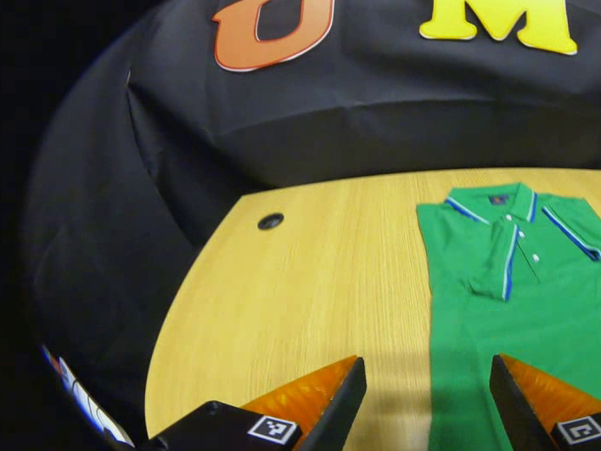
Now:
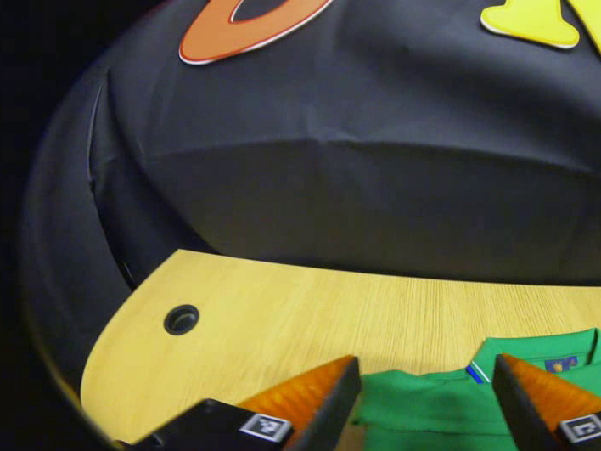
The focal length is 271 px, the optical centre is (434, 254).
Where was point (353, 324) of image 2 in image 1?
[381, 194]
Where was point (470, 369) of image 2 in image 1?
[446, 198]
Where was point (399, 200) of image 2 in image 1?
[393, 131]
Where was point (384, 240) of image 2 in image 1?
[388, 155]
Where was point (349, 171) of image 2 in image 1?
[363, 120]
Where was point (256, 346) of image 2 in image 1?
[330, 212]
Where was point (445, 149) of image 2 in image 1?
[412, 102]
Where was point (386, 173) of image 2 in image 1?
[384, 118]
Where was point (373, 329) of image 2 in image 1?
[393, 194]
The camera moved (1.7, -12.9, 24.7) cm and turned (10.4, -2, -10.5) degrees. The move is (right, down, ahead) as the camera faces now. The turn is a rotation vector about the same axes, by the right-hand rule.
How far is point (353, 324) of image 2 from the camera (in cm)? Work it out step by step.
Same point in image 1: (381, 194)
Lens distortion: too large to triangulate
Estimated depth ~ 25.4 cm
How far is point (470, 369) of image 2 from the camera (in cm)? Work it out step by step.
Same point in image 1: (446, 198)
Lens distortion: too large to triangulate
Estimated depth ~ 21.3 cm
